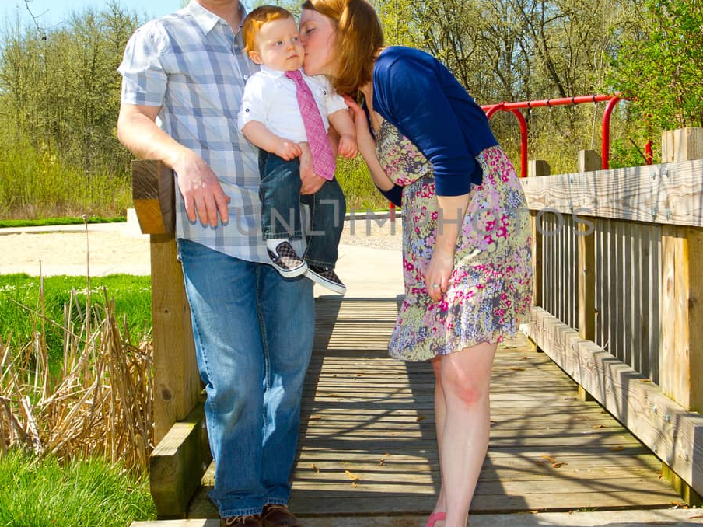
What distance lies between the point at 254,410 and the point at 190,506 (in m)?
0.52

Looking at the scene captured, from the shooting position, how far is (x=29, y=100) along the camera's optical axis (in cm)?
2421

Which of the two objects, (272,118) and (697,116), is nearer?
(272,118)

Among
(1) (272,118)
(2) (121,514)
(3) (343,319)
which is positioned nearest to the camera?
(1) (272,118)

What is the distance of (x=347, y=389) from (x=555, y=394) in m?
0.99

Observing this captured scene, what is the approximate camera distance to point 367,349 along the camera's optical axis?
5.27 m

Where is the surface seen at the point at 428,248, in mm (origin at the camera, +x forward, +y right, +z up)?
(2465, 211, 42)

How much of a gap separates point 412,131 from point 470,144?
0.18m

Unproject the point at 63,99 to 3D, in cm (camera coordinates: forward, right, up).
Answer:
(2456, -772, 443)

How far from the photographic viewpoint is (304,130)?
2399 mm

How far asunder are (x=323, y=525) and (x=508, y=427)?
4.05 ft

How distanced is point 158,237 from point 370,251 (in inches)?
380

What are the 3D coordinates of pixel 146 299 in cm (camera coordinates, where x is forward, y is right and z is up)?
(720, -160, -28)

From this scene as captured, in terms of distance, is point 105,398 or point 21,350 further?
point 21,350

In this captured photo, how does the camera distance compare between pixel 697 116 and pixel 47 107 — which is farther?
pixel 47 107

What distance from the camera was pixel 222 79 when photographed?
2523mm

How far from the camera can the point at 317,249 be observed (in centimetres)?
260

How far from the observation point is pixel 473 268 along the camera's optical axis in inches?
92.3

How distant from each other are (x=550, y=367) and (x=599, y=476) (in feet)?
5.62

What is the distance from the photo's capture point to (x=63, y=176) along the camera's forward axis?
2085 centimetres

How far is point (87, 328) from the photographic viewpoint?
12.8 ft

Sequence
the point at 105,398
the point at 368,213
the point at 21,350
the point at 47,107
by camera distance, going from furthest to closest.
1. the point at 47,107
2. the point at 368,213
3. the point at 21,350
4. the point at 105,398

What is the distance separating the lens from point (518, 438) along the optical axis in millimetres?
3482
